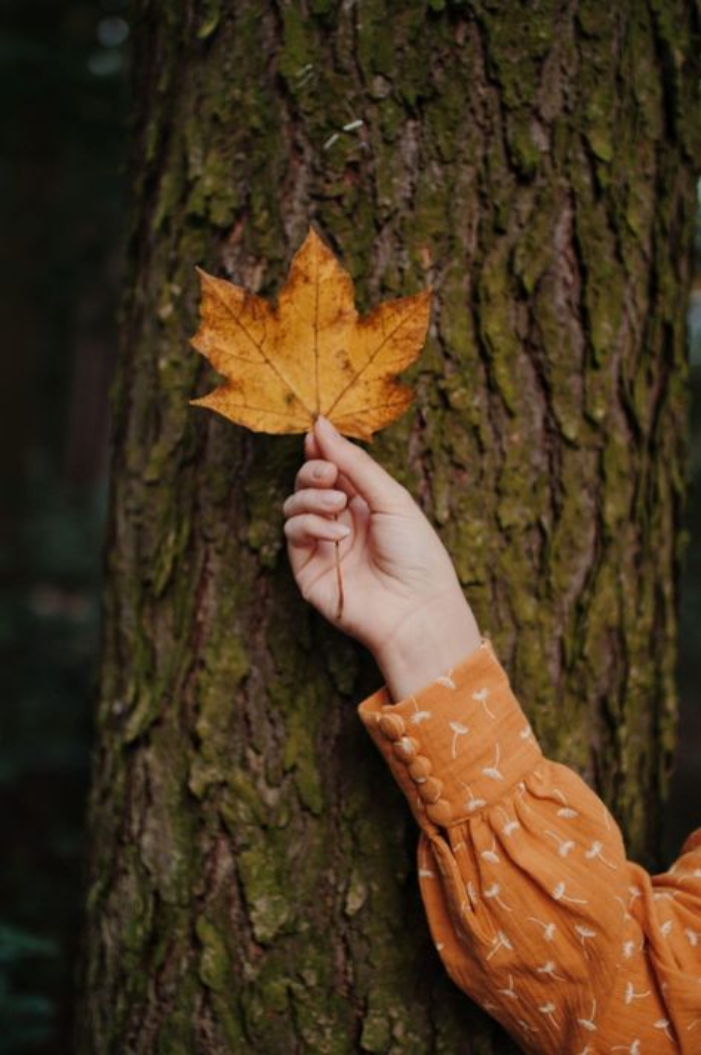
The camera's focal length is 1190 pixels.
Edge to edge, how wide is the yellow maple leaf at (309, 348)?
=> 11.0 cm.
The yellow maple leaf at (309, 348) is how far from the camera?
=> 58.2 cm.
